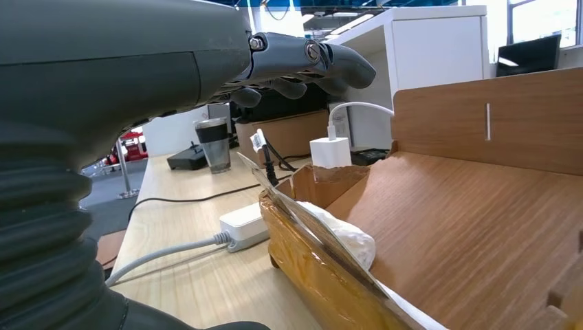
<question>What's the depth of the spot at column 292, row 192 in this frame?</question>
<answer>approx. 0.252 m</answer>
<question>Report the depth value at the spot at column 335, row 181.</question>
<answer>approx. 0.264 m</answer>
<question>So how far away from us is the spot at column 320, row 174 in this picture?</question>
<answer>approx. 0.262 m</answer>
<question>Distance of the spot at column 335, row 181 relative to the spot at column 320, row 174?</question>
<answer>approx. 0.016 m</answer>
